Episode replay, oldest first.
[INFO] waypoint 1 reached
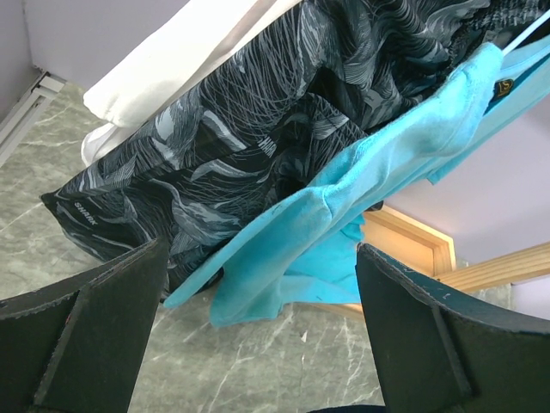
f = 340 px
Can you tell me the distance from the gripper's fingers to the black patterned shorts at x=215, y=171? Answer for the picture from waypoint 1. 3.2in
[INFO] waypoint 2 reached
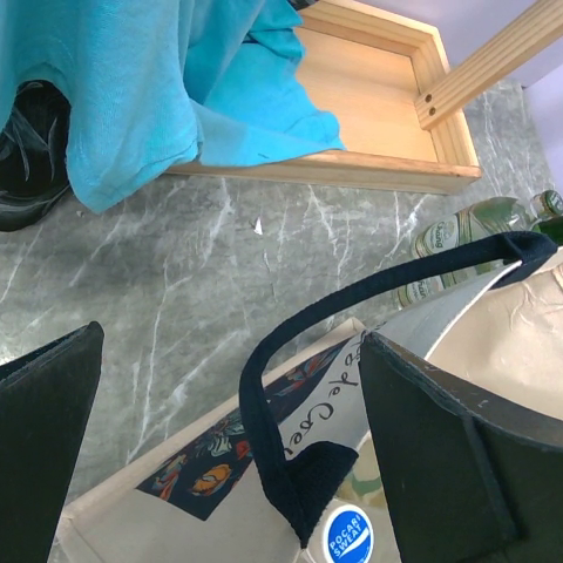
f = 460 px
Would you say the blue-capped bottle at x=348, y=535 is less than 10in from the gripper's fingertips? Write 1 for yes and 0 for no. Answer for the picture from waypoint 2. 1
